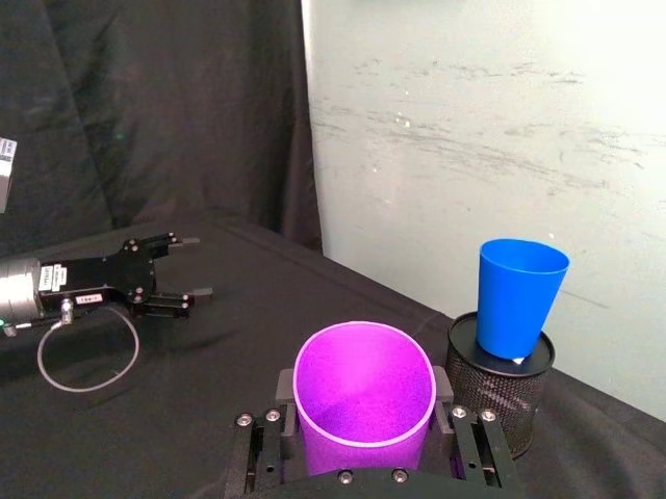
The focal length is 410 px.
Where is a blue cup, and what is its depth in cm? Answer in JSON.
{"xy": [521, 272], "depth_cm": 28.1}
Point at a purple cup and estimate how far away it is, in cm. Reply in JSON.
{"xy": [364, 378], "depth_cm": 17.3}
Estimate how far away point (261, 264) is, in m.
0.67
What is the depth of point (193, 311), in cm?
54.9
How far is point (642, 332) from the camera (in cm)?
61.3
